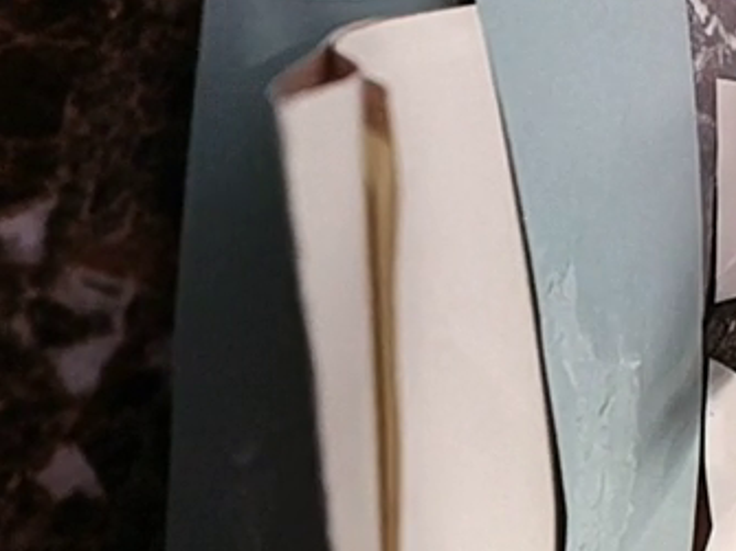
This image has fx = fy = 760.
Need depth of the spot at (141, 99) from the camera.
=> 6.6 centimetres.
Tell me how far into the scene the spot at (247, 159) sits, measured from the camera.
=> 7.5 centimetres.
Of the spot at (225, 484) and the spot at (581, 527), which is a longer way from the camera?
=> The spot at (581, 527).
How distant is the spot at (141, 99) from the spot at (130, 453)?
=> 3.4 centimetres.
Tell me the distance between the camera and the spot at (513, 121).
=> 10.7 centimetres.
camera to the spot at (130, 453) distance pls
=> 7.0 centimetres.
